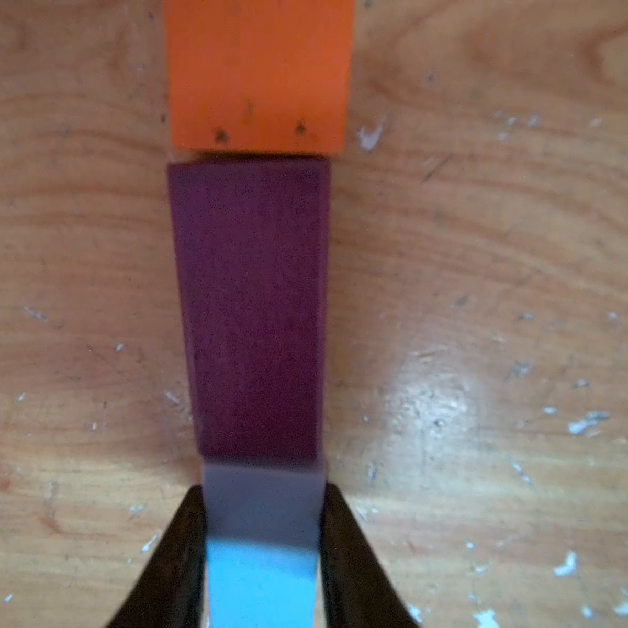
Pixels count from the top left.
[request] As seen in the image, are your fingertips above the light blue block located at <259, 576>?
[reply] yep
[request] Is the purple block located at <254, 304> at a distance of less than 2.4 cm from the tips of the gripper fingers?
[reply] nope
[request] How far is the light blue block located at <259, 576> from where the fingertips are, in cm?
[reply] about 1.6 cm
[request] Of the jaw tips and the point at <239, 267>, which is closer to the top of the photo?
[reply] the point at <239, 267>
